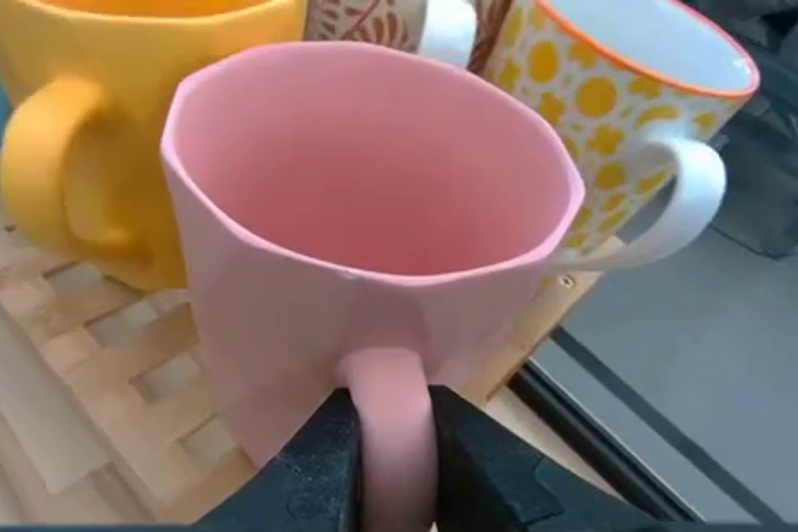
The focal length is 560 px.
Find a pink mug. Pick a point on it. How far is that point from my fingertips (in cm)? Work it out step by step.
Where the fingertips would meet: at (401, 408), depth ≈ 10.9 cm
Pink mug: at (376, 213), depth ≈ 16.7 cm
Forward = object depth - fingertip depth = 16.7 - 10.9 = 5.8 cm
Right of the fingertips ≈ -0.2 cm
Down from the fingertips ≈ -4.8 cm
Straight-line distance = √(forward² + right² + down²) = √(5.8² + (-0.2)² + (-4.8)²) = 7.5 cm
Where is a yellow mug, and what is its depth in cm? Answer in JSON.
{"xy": [95, 59], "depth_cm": 13.0}
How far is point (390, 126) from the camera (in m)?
0.151
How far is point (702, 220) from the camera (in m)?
0.168
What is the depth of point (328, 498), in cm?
6.5
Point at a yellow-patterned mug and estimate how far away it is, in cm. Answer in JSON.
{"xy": [628, 69], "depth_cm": 16.2}
